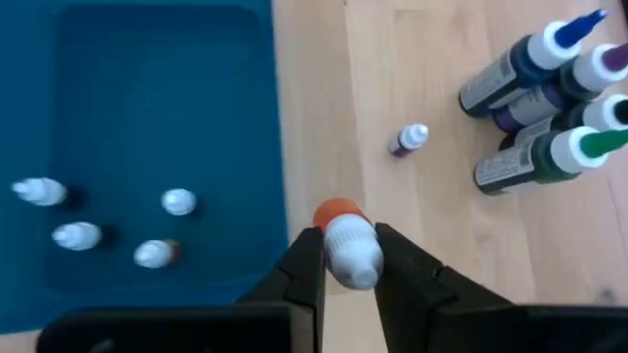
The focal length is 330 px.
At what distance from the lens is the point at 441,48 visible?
323mm

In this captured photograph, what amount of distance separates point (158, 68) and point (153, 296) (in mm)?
189

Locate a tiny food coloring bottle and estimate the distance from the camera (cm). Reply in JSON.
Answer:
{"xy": [347, 238], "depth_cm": 9.3}

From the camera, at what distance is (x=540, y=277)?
28.3 cm

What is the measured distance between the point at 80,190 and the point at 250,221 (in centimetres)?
13.5

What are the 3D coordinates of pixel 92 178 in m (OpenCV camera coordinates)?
(-0.176, 0.001, 0.260)

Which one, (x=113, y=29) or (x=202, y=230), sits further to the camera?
(x=113, y=29)

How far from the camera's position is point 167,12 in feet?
0.97

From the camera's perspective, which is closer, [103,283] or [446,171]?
[103,283]

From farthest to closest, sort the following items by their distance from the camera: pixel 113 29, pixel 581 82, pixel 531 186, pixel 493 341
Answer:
pixel 113 29, pixel 531 186, pixel 581 82, pixel 493 341

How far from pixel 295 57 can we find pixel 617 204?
0.34 m

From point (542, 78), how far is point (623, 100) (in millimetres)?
50

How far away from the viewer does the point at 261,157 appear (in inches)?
10.98

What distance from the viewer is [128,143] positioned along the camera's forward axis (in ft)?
0.88

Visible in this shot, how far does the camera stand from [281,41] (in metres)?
0.30

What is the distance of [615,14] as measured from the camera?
0.35 m

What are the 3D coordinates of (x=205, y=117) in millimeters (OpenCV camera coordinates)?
(-92, -50, 281)

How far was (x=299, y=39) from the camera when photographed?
0.31 metres
